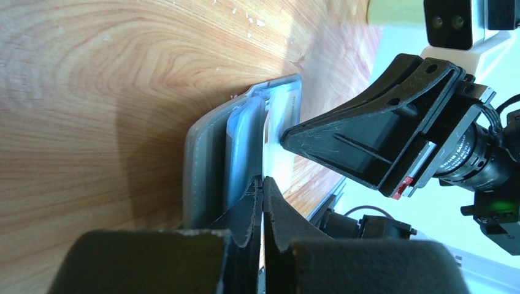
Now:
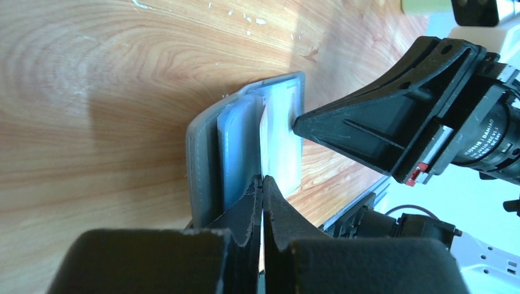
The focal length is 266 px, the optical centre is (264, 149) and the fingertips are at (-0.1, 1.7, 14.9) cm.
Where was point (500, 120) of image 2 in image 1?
[470, 136]
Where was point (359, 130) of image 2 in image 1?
[348, 144]
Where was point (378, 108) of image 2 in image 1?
[367, 122]
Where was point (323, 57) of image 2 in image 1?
[308, 64]
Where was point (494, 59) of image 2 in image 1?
[471, 80]
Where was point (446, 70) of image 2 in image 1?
[433, 88]
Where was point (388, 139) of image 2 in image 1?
[376, 153]
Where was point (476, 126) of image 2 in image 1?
[456, 142]
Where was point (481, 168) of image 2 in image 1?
[450, 178]
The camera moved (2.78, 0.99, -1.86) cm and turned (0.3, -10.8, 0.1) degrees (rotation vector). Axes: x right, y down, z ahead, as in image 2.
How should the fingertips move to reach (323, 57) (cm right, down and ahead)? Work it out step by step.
In image 1: (308, 64)
Lens distortion: small
Corrected for the turn = (308, 64) rotated by (-0.3, 10.8, -0.1) degrees = (362, 61)
Shift in x = 362 − 323 = 39 px
Pixels from centre = 362 − 264 = 98 px
Depth = (focal length × move right − pixels from centre × move ahead) ÷ shift = (266 × 2.78 − 98 × (-1.86)) ÷ 39 = (739.48 − (-182.28)) ÷ 39 = 921.76 ÷ 39 = 23.6 cm
Right of the camera = (x − centre x) × depth ÷ focal length = (323 − 264) × 23.6 ÷ 266 = 5.2 cm
Down from the camera = (y − centre y) × depth ÷ focal length = (57 − 149) × 23.6 ÷ 266 = -8.2 cm
From the fingertips = (right, down, depth) − fingertips = (5.2, -8.2, 23.6) − (-0.1, 1.7, 14.9) = (5.3, -9.9, 8.7) cm
Between the fingers? no
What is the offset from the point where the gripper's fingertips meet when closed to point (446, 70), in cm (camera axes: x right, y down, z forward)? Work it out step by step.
In image 1: (433, 88)
Lens distortion: small
Corrected for the turn = (433, 88) rotated by (-0.3, 10.8, -0.1) degrees = (514, 80)
Shift in x = 514 − 446 = 68 px
Pixels from centre = 514 − 264 = 250 px
Depth = (focal length × move right − pixels from centre × move ahead) ÷ shift = (266 × 2.78 − 250 × (-1.86)) ÷ 68 = (739.48 − (-465)) ÷ 68 = 1204.48 ÷ 68 = 17.7 cm
Right of the camera ≈ 12.3 cm
Down from the camera ≈ -5.4 cm
From the fingertips = (right, down, depth) − fingertips = (12.3, -5.4, 17.7) − (-0.1, 1.7, 14.9) = (12.4, -7.1, 2.8) cm
Between the fingers? no
